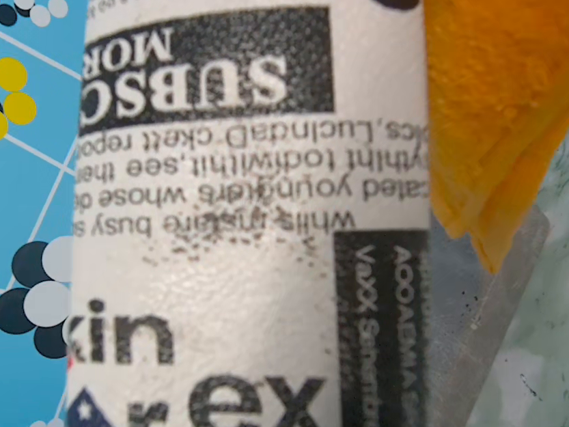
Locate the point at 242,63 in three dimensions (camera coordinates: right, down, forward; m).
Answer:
(-0.007, -0.021, 0.071)

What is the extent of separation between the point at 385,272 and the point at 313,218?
0.013m

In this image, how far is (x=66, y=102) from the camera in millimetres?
530

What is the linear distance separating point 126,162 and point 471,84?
6.4 centimetres

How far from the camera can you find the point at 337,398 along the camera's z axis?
0.064m

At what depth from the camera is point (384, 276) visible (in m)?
0.069

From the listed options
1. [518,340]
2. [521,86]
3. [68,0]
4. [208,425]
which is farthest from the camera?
[68,0]

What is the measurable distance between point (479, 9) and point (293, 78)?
0.038 m

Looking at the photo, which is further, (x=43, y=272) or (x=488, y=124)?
(x=43, y=272)

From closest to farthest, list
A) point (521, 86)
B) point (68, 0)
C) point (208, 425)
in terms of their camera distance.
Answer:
point (208, 425) → point (521, 86) → point (68, 0)

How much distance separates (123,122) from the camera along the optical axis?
72 mm

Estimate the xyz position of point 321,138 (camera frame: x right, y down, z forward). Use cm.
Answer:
(0.5, -1.0, 7.0)

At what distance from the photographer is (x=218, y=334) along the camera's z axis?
0.210 feet

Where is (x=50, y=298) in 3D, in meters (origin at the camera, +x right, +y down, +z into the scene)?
(-0.296, 0.100, 0.547)

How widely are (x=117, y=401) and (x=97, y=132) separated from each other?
40 mm

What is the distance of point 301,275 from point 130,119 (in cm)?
3.6

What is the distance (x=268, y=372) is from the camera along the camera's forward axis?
0.064 meters

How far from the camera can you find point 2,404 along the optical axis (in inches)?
20.78

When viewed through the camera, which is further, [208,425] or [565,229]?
[565,229]

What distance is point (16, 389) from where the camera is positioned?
21.08 inches

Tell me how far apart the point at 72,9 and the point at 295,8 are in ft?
1.792

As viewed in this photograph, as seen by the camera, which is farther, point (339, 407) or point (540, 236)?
point (540, 236)

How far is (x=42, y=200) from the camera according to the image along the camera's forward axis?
0.528m
